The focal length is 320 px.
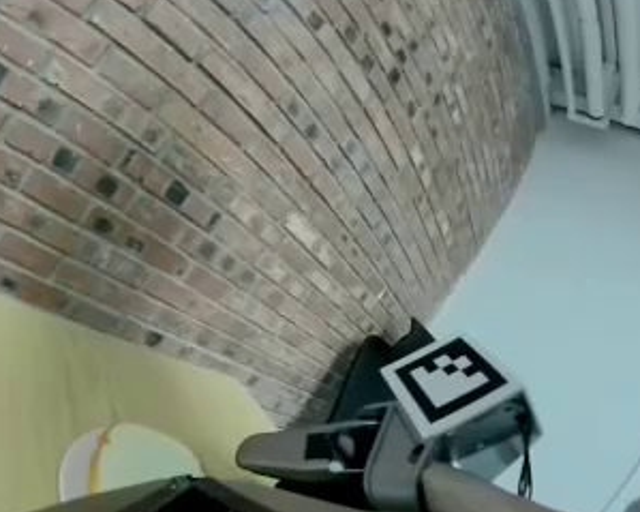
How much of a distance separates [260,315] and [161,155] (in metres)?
0.491

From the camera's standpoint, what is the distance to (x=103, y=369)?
1.021 feet

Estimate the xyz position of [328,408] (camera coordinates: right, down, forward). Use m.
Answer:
(0.067, 0.644, 1.341)

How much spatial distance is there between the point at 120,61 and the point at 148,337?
1.872 feet

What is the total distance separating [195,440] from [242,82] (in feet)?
2.086

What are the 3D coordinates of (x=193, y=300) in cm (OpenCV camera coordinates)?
(-28.4, 10.0, 69.7)

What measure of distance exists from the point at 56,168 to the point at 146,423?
0.446 m

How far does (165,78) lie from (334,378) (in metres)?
1.144

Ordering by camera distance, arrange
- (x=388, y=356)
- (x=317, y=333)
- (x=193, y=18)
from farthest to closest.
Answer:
(x=388, y=356) → (x=317, y=333) → (x=193, y=18)

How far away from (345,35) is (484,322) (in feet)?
4.279

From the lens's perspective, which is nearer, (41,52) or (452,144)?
(41,52)

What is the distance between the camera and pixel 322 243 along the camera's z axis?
3.012 feet

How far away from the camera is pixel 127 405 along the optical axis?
0.285m

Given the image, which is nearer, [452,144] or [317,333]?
[317,333]

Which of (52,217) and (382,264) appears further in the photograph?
(382,264)

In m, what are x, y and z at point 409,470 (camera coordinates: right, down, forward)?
(0.055, 0.108, 0.157)

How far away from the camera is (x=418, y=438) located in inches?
6.66

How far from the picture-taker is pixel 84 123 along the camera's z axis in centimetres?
43.2

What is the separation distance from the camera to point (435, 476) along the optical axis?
0.503 feet

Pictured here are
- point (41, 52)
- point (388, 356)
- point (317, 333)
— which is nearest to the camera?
point (41, 52)

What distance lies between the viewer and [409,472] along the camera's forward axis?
0.511ft

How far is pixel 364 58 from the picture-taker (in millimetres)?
807

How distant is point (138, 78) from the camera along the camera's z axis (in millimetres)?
473
